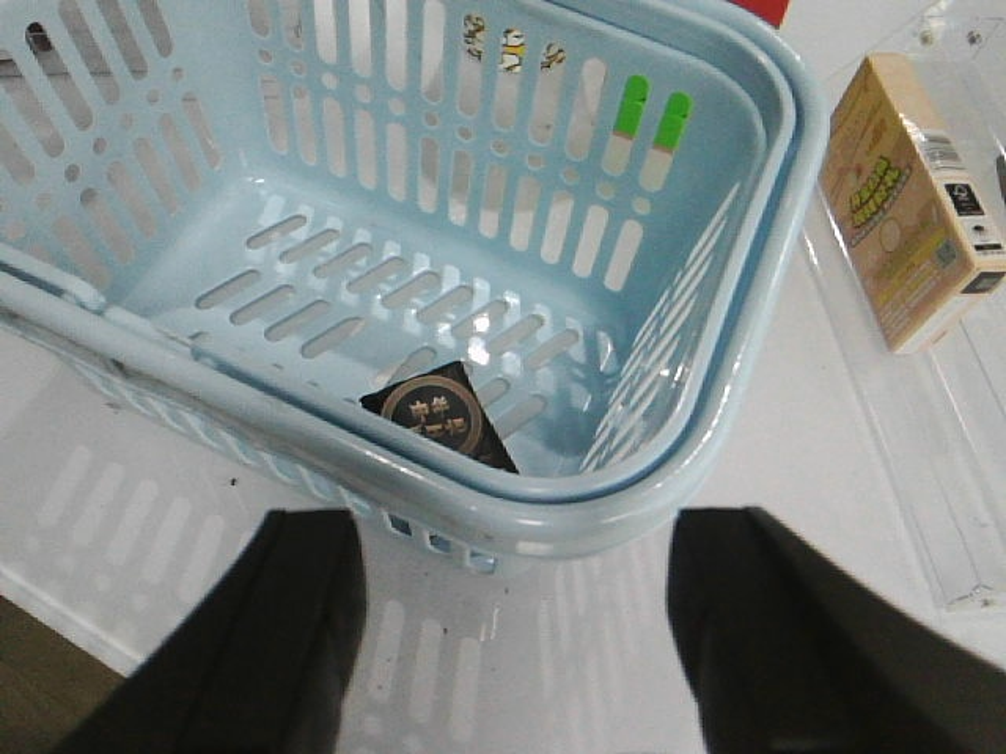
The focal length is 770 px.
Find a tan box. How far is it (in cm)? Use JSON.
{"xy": [923, 244], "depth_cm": 40.9}
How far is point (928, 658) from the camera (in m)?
0.07
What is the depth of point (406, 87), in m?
0.38
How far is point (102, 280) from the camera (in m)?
0.39
